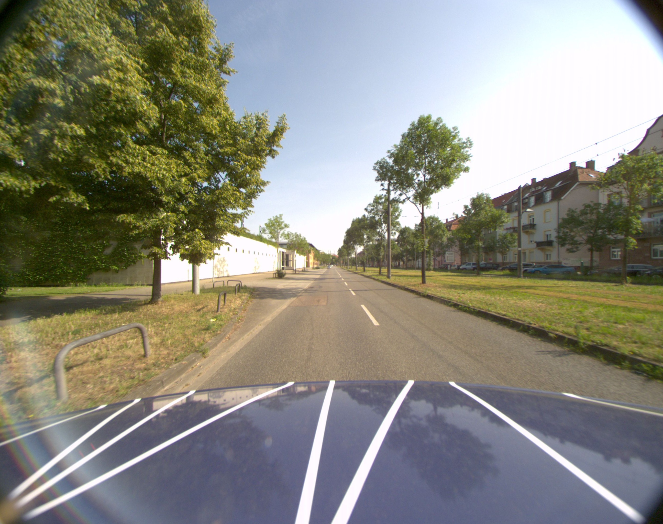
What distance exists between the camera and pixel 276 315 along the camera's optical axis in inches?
316

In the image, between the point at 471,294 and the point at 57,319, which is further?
the point at 471,294

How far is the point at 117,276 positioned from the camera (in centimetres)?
1658

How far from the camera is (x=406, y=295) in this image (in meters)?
11.2

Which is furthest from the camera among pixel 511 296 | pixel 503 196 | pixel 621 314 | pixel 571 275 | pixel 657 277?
pixel 503 196

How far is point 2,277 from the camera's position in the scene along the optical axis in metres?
8.89

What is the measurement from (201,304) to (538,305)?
12061mm

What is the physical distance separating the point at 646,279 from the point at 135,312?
3273cm

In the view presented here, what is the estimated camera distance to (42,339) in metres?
4.85

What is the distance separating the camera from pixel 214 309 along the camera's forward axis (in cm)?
804

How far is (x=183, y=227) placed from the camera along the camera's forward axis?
25.3ft

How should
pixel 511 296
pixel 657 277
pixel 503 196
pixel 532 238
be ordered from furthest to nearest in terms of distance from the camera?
pixel 503 196
pixel 532 238
pixel 657 277
pixel 511 296

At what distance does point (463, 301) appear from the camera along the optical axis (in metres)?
8.24

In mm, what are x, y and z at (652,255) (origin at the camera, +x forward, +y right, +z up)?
(27380, 37655, 1116)

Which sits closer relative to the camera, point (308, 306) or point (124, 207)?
point (124, 207)

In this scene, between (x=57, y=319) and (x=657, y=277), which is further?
(x=657, y=277)

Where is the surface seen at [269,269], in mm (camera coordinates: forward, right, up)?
(47119, -12756, -1069)

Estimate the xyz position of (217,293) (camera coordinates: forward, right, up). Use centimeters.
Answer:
(1245, -615, -156)

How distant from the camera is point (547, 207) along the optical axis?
40.3 m

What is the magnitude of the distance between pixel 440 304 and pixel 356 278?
15.8 meters

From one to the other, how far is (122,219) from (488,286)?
17.2m

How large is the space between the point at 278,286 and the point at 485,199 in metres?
23.5

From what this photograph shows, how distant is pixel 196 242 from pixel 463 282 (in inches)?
649
